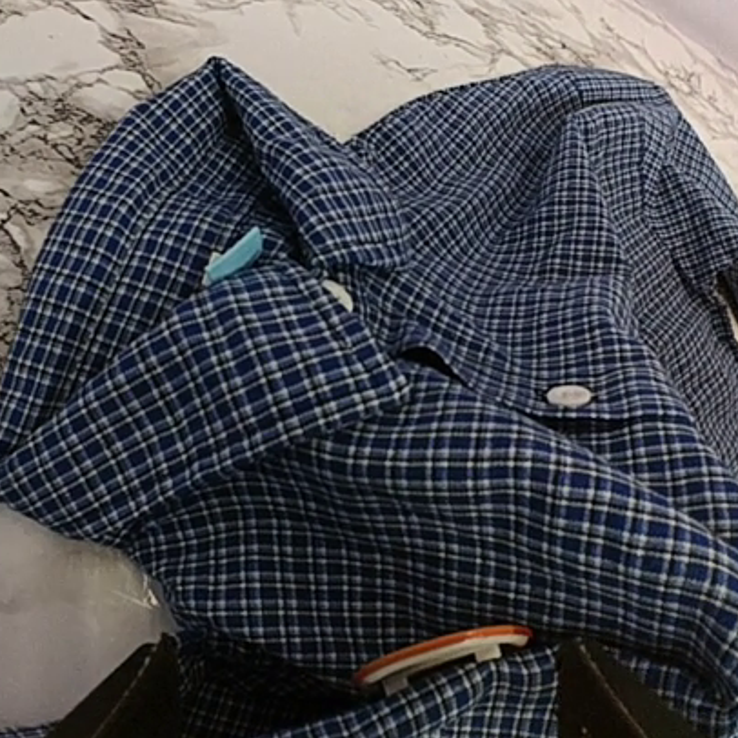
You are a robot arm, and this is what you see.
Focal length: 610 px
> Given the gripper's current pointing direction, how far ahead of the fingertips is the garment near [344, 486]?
I'd say 5.2 centimeters.
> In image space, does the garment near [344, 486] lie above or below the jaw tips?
In the picture, the garment near [344, 486] is above the jaw tips.
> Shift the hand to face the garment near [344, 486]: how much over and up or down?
I'd say 0.5 centimeters left and 0.2 centimeters up.
